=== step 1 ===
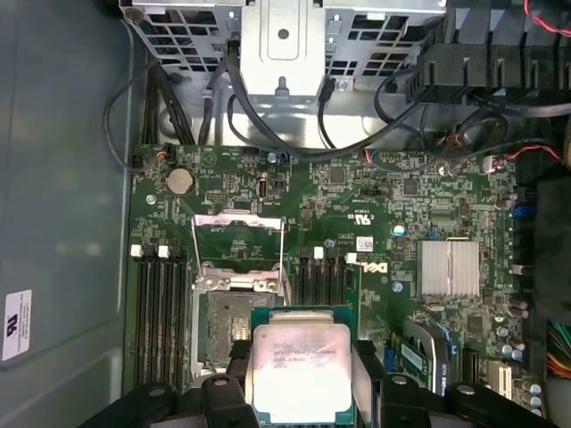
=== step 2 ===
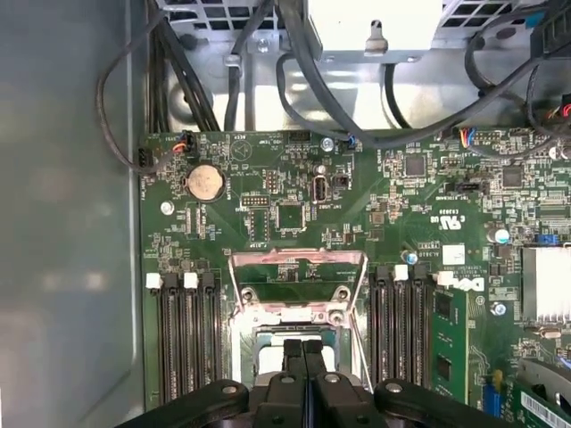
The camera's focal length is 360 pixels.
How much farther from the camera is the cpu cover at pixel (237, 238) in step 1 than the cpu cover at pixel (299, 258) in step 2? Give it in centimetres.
6.9cm
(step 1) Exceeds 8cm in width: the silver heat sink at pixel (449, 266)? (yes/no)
no
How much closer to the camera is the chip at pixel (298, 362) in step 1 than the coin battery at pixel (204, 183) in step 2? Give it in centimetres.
4.7cm
